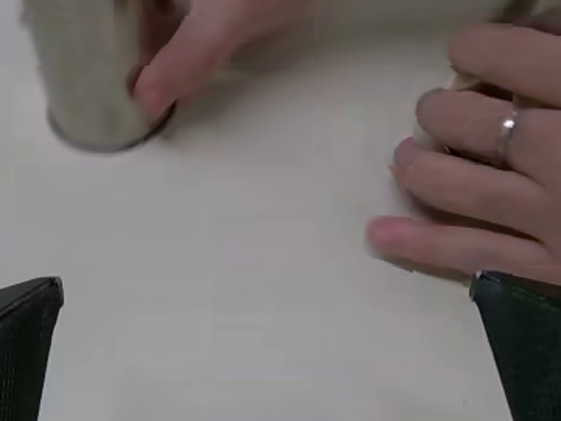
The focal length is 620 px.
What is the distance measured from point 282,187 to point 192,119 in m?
0.053

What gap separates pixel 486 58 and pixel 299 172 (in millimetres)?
84

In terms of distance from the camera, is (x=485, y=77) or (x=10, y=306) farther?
(x=485, y=77)

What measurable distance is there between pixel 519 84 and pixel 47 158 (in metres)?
0.183

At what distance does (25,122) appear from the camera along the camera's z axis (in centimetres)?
26.5

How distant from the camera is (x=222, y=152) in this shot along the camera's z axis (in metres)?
0.266

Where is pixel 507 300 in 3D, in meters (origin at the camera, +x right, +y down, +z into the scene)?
(0.034, 0.014, 0.098)

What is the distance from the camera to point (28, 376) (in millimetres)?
83

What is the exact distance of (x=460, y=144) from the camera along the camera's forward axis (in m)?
0.229

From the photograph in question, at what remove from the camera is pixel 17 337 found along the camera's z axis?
78 mm

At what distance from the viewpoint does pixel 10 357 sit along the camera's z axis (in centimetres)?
7.5

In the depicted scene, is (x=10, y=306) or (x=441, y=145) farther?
(x=441, y=145)

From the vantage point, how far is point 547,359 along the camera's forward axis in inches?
3.37

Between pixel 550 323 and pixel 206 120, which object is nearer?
pixel 550 323

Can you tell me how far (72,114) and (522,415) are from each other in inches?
8.18

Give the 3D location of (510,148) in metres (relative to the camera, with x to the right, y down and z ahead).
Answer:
(0.076, -0.020, 0.215)

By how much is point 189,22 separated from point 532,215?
0.140 meters

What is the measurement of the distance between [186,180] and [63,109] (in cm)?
5.8

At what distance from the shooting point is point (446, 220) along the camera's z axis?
0.255m

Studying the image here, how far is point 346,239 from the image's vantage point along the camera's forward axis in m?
0.249

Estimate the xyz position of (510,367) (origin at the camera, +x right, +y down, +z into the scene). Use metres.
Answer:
(0.034, 0.024, 0.096)
